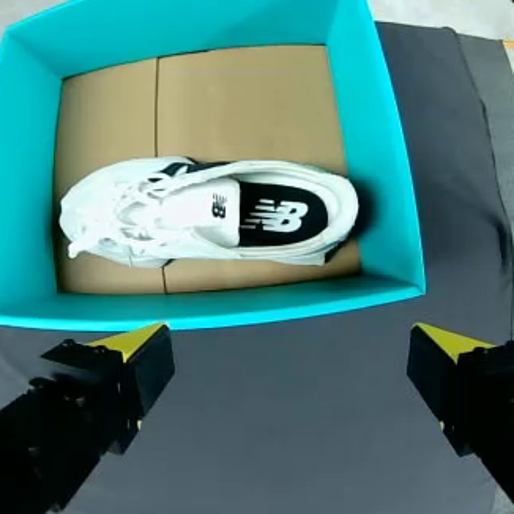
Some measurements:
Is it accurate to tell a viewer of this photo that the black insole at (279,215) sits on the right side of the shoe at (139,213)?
yes
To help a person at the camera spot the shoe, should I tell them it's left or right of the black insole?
left
